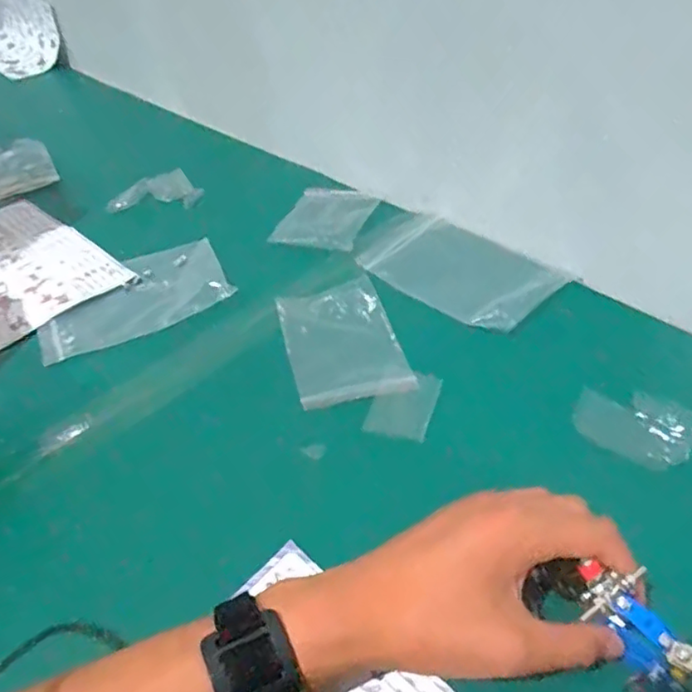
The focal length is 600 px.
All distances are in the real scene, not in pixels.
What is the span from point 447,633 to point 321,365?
0.809ft

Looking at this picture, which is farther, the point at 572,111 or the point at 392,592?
the point at 572,111

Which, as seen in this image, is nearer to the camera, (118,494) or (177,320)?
(118,494)

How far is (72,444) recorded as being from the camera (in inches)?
16.81

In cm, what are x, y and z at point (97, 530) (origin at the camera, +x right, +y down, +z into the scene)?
(-16.5, 12.3, 39.7)

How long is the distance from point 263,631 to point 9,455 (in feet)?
0.85

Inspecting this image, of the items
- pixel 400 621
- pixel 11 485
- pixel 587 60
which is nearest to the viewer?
pixel 400 621

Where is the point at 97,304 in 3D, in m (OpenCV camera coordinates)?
(-0.225, -0.037, 0.542)

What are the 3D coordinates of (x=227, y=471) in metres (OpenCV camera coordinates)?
(-0.083, 0.088, 0.421)

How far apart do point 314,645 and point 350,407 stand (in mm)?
197

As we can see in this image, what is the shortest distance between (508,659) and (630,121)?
41.3 cm

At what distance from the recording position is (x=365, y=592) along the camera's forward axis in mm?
284

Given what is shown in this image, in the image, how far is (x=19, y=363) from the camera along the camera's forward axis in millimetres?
481

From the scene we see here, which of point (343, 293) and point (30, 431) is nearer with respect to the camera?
point (30, 431)

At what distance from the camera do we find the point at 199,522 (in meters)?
0.41

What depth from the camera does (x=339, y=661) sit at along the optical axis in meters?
0.27

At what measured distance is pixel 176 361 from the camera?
486 millimetres

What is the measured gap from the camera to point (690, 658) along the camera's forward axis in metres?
0.28

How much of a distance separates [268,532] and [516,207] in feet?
1.24

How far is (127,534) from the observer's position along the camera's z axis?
1.313 ft

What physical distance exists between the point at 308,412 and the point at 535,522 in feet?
0.65

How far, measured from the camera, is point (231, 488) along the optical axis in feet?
1.37

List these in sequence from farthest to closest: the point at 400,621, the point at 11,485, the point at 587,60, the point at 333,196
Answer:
the point at 333,196
the point at 587,60
the point at 11,485
the point at 400,621
